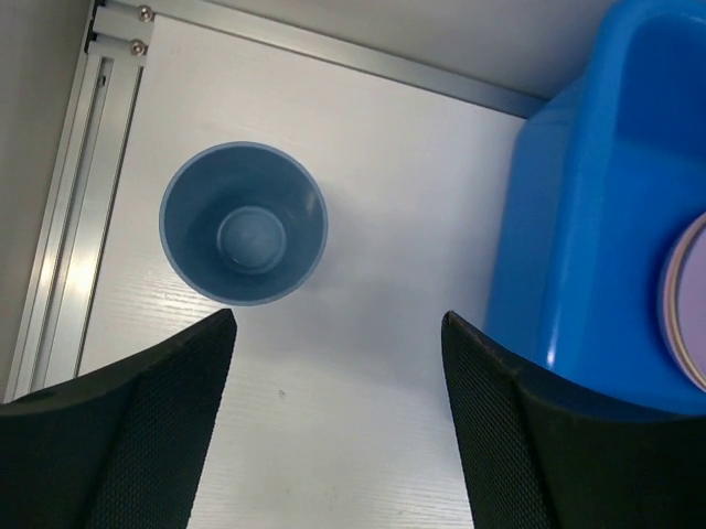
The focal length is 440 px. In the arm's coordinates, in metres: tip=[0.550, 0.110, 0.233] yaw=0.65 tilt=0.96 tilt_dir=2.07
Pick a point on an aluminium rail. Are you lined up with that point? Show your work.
Aluminium rail: at (78, 219)
Going straight down, the gripper lands at: (292, 305)
Error right in the picture: about -0.165 m
Error up in the picture: about 0.065 m
Picture right, in the arm's axes = (cos(yaw), sin(yaw)) = (cos(0.65), sin(0.65)) = (0.796, 0.605)
Picture up, in the arm's axes = (-sin(yaw), cos(yaw)) = (-0.605, 0.796)
Move = error right * picture right + error up * picture up = -0.165 * (0.796, 0.605) + 0.065 * (-0.605, 0.796) = (-0.171, -0.048) m
Goal = tip + move = (0.550, 0.110) + (-0.171, -0.048) = (0.379, 0.062) m
Distance to move = sqrt((-0.171)^2 + (-0.048)^2) = 0.178 m
Lined up (within 0.02 m)? 0.178 >= 0.02, so no
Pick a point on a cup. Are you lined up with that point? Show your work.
Cup: at (244, 236)
Going straight down, the gripper lands at: (292, 305)
Error right in the picture: about -0.040 m
Error up in the picture: about 0.055 m
Picture right, in the arm's axes = (cos(yaw), sin(yaw)) = (cos(0.65), sin(0.65)) = (0.796, 0.605)
Picture up, in the arm's axes = (-sin(yaw), cos(yaw)) = (-0.605, 0.796)
Move = error right * picture right + error up * picture up = -0.040 * (0.796, 0.605) + 0.055 * (-0.605, 0.796) = (-0.065, 0.020) m
Goal = tip + move = (0.550, 0.110) + (-0.065, 0.020) = (0.485, 0.130) m
Distance to move = sqrt((-0.065)^2 + 0.020^2) = 0.068 m
Lined up (within 0.02 m)? 0.068 >= 0.02, so no
